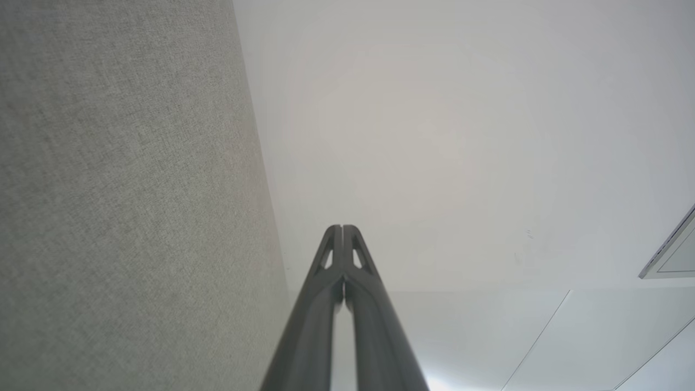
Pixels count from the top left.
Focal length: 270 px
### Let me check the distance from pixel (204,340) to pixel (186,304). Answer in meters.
0.047

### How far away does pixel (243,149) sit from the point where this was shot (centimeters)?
35.9

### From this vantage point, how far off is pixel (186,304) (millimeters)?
210

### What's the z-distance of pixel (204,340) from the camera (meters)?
0.230

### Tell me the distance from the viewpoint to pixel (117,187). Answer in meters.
0.152

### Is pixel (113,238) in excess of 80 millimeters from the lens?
Yep.

